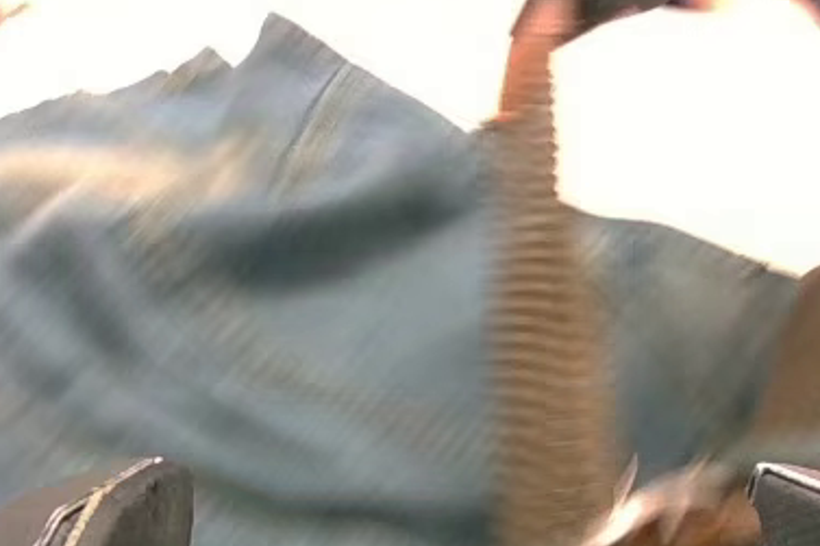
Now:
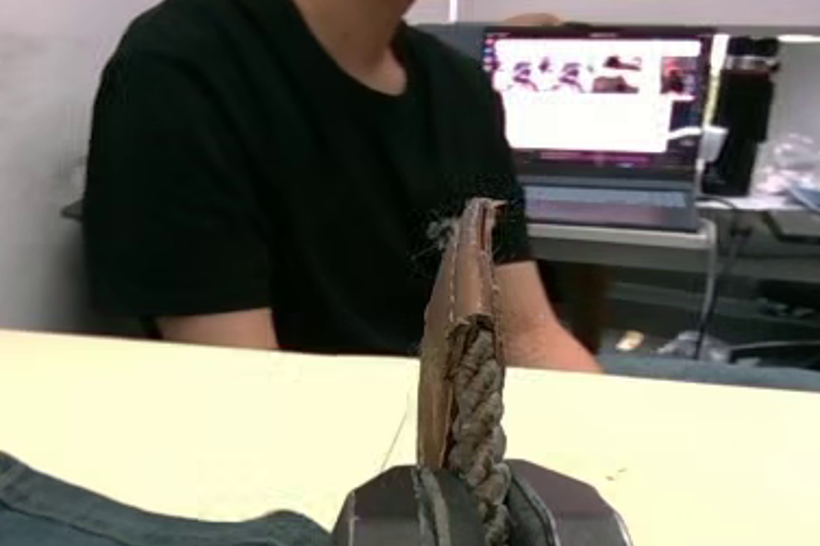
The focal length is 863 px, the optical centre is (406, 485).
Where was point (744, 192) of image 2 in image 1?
out of view
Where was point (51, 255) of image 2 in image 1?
out of view
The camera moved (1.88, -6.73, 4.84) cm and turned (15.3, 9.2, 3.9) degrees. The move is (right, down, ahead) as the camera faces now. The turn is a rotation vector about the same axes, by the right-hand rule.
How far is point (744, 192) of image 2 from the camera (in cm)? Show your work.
In image 1: out of view, so can't triangulate
Estimated depth ≈ 126.2 cm
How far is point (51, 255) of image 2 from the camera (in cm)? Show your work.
In image 1: out of view, so can't triangulate
Estimated depth ≈ 79.3 cm
